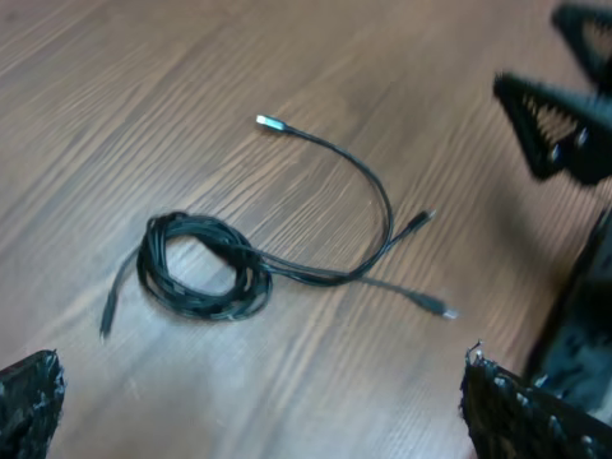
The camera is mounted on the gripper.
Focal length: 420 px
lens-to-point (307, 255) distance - 410mm
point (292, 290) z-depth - 394mm
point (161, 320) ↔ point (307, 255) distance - 150mm
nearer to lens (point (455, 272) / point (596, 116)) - Point (596, 116)
